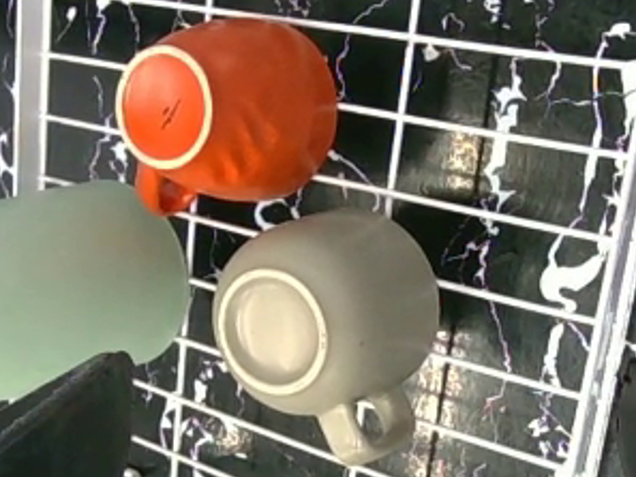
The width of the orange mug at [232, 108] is 7.2 centimetres.
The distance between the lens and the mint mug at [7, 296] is 26.9 centimetres.
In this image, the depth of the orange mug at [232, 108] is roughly 25.7 centimetres.
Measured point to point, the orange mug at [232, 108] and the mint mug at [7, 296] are 9.5 centimetres apart.
